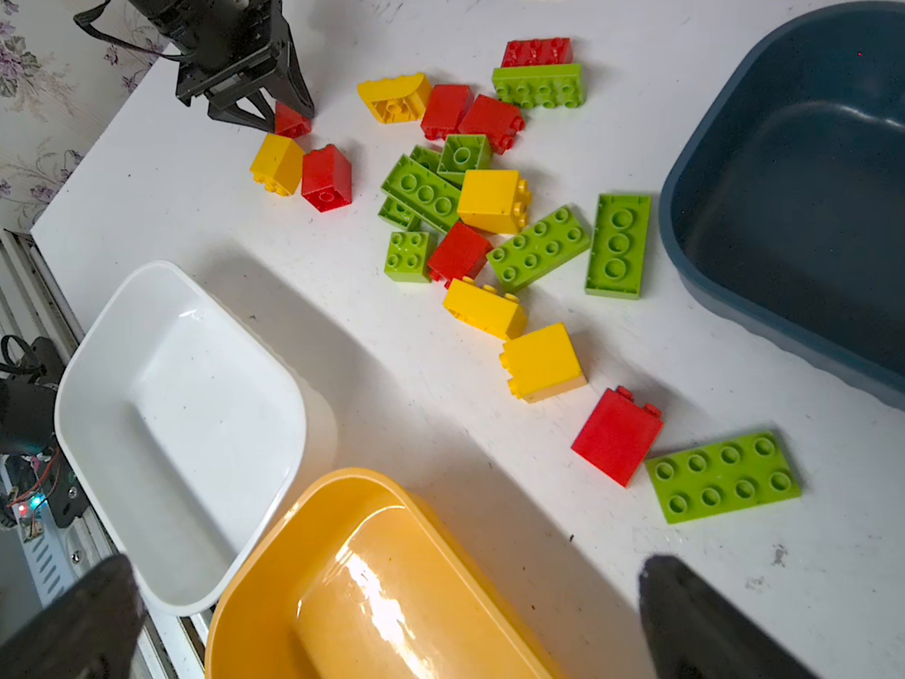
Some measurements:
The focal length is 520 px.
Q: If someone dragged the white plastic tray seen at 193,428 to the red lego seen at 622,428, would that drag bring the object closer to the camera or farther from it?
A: Closer.
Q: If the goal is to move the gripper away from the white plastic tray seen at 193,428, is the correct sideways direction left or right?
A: Right.
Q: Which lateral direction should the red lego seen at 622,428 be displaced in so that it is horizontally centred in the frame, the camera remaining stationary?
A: Left.
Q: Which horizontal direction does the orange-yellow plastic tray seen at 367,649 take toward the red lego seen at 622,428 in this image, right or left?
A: Right.
